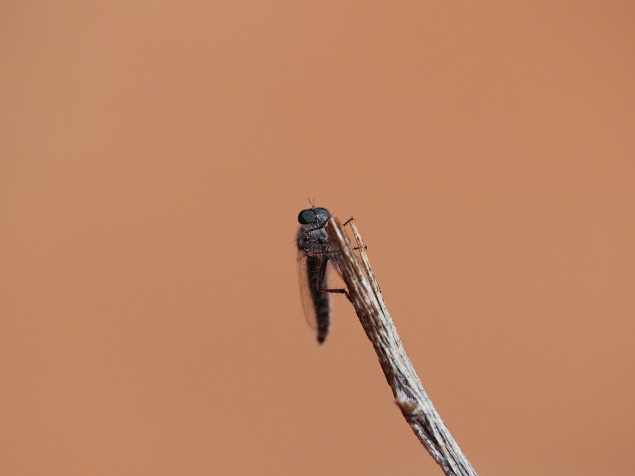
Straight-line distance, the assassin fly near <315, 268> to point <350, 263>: 17 millimeters.
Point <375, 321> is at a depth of 41 millimeters.
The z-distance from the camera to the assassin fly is 59 millimeters.
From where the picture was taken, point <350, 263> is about 42 millimeters away.
